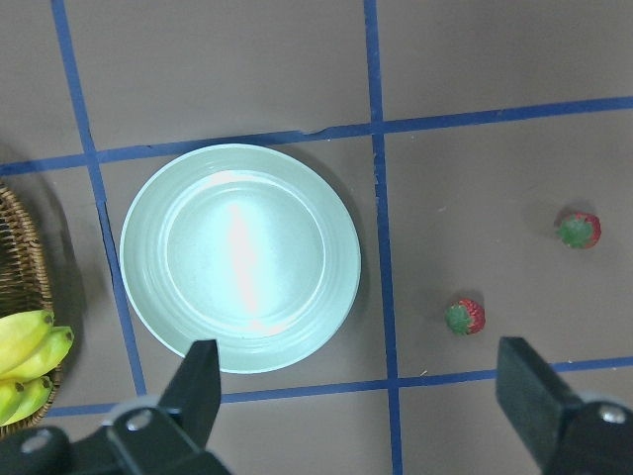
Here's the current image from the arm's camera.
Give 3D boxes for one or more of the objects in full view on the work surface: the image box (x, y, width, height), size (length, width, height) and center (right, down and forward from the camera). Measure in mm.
1. red strawberry: [557, 213, 44, 35]; [29, 26, 30]; [216, -8, 381] mm
2. red strawberry: [445, 299, 41, 36]; [33, 25, 30]; [128, 67, 403] mm

